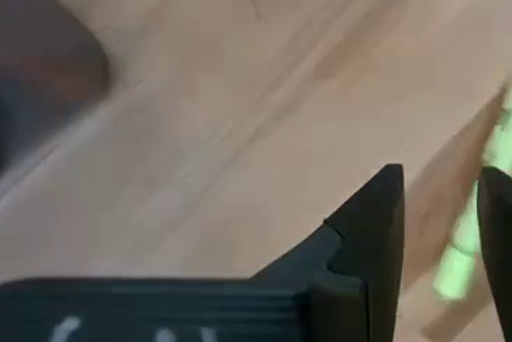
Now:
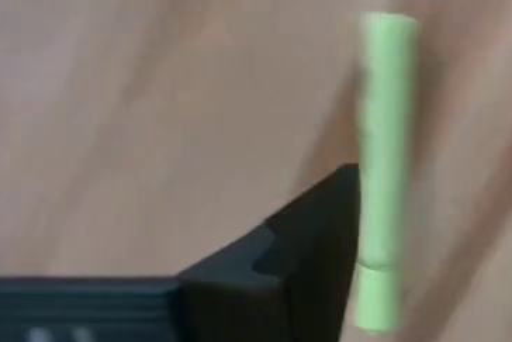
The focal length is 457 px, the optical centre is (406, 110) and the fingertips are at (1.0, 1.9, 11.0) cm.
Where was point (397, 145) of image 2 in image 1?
out of view
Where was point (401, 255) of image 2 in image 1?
[480, 247]
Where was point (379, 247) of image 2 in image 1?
[472, 239]
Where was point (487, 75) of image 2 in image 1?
out of view
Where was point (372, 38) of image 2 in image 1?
out of view
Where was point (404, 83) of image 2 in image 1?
out of view
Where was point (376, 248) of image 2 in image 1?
[470, 240]
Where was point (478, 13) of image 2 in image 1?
out of view
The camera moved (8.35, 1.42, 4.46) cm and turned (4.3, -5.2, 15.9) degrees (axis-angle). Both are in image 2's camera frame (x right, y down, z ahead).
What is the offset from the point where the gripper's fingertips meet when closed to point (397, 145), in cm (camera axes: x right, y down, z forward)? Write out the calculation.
In image 1: out of view, so can't triangulate
Estimated depth ≈ 17.1 cm
Right of the camera = (x - centre x) * depth / focal length = (397 - 406) * 17.1 / 457 = -0.3 cm
Down from the camera = (y - centre y) * depth / focal length = (145 - 110) * 17.1 / 457 = 1.3 cm
Offset = (right, down, depth) - fingertips = (-0.3, 1.3, 17.1) - (1.0, 1.9, 11.0) = (-1.3, -0.6, 6.1) cm
Would closing now pinch that exact spot? no
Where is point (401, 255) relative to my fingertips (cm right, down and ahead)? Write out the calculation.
In image 1: (480, 247)
Lens distortion: small
With the camera's turn undone = (480, 247) rotated by (-4.3, 5.2, -15.9) degrees = (567, 256)
Parallax in x = 567 - 401 = 166 px
Pixels from centre = 567 - 406 = 161 px
Depth = (focal length * move right - pixels from centre * move ahead) / parallax = (457 * 8.35 - 161 * 4.46) / 166 = (3815.95 - 718.06) / 166 = 3097.89 / 166 = 18.7 cm
Right of the camera = (x - centre x) * depth / focal length = (401 - 406) * 18.7 / 457 = -0.2 cm
Down from the camera = (y - centre y) * depth / focal length = (255 - 110) * 18.7 / 457 = 5.9 cm
Offset = (right, down, depth) - fingertips = (-0.2, 5.9, 18.7) - (1.0, 1.9, 11.0) = (-1.2, 4.0, 7.7) cm
Would closing now pinch that exact spot? no
